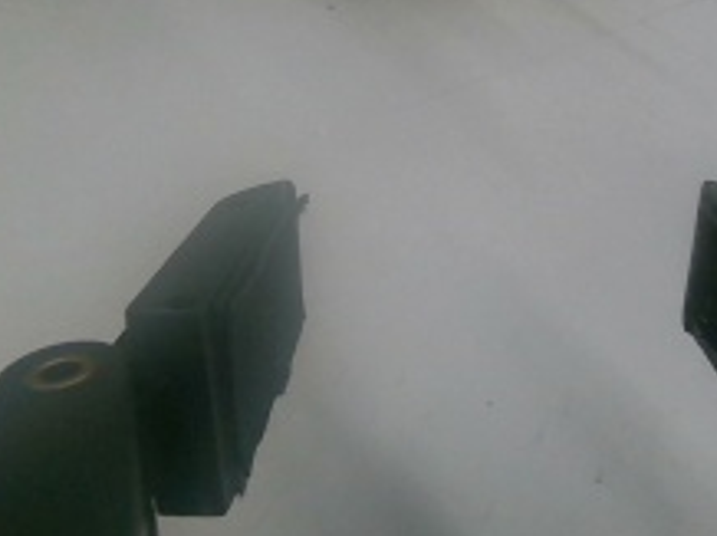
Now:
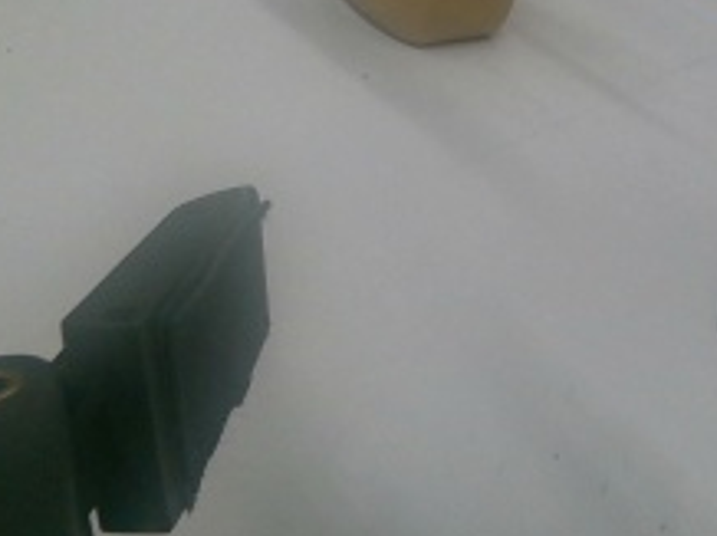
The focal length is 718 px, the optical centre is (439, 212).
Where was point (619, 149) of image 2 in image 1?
[599, 88]
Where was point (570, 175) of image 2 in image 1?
[541, 113]
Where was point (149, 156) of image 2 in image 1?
[87, 83]
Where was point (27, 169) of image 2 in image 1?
out of view
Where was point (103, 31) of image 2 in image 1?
out of view
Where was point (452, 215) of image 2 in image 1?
[407, 151]
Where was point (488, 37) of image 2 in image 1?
out of view
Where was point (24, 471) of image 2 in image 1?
on the gripper
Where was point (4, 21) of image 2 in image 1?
out of view
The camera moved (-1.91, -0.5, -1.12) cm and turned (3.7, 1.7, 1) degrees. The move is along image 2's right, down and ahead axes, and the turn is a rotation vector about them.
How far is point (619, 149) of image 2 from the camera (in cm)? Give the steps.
Same point in image 1: (599, 88)
Lens distortion: small
With the camera's turn undone = (599, 88) rotated by (-3.7, -1.7, -1) degrees = (574, 133)
Disparity in x = 574 - 619 = -45 px
Pixels from centre = 574 - 439 = 135 px
Depth = (focal length * move right - pixels from centre * move ahead) / disparity = (718 * (-1.91) - 135 * (-1.12)) / (-45) = (-1371.38 - (-151.2)) / (-45) = -1220.18 / (-45) = 27.1 cm
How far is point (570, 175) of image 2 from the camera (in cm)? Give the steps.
Same point in image 1: (541, 113)
Lens distortion: small
With the camera's turn undone = (541, 113) rotated by (-3.7, -1.7, -1) degrees = (517, 159)
Disparity in x = 517 - 570 = -53 px
Pixels from centre = 517 - 439 = 78 px
Depth = (focal length * move right - pixels from centre * move ahead) / disparity = (718 * (-1.91) - 78 * (-1.12)) / (-53) = (-1371.38 - (-87.36)) / (-53) = -1284.02 / (-53) = 24.2 cm
